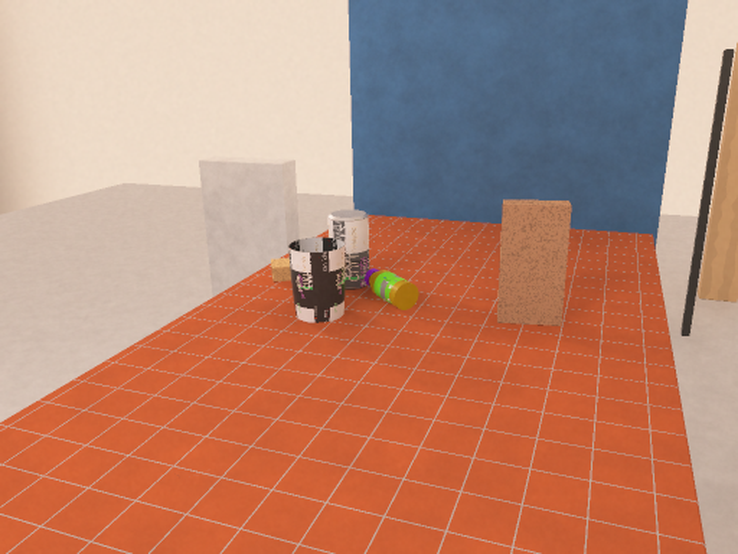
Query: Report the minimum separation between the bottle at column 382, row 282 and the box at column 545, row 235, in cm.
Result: 11.9
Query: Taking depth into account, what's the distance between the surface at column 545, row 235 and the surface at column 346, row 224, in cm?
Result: 31.4
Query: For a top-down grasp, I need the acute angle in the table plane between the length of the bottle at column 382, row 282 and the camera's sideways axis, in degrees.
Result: 61
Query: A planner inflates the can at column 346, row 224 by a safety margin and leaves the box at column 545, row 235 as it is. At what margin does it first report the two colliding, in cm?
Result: 23.3
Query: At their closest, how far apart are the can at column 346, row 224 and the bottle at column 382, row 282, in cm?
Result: 1.1
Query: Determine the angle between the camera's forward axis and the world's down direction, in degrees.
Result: 71
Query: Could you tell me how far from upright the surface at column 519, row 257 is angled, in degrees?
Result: 0
